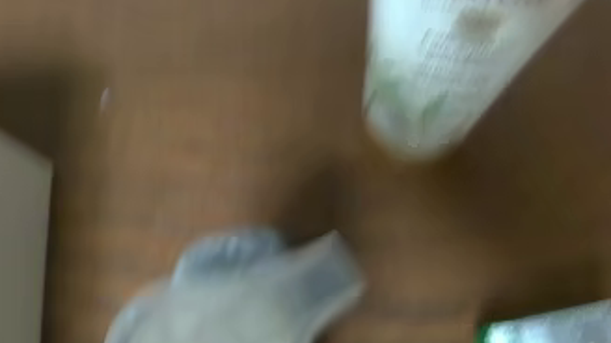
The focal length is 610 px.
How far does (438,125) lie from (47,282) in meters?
0.197

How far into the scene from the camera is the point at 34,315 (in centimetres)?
26.9

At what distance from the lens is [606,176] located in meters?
0.292

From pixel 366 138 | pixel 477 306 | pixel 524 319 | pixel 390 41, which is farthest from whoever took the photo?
pixel 366 138

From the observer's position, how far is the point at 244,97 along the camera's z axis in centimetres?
30.8

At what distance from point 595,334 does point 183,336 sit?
0.191m

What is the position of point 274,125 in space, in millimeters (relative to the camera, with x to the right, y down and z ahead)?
(-16, -22, 303)

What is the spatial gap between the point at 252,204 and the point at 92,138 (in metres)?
0.090

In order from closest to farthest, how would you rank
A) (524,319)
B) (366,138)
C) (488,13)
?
(488,13), (524,319), (366,138)

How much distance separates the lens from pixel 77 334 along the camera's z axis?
0.913ft

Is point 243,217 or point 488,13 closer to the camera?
point 488,13

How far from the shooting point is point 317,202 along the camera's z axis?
29.2 centimetres

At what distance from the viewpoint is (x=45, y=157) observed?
303 millimetres

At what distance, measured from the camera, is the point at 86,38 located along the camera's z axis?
1.049 ft

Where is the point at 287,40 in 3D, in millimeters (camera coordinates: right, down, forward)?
(-10, -67, 315)

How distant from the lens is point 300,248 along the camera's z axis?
28.5 centimetres

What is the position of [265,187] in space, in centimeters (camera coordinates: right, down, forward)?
(-2.0, 0.8, 29.5)

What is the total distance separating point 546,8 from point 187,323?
125 millimetres

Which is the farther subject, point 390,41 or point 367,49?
point 367,49

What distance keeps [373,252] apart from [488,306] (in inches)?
2.25

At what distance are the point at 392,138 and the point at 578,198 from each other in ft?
0.304

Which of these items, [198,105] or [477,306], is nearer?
[477,306]

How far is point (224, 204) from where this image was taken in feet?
0.963
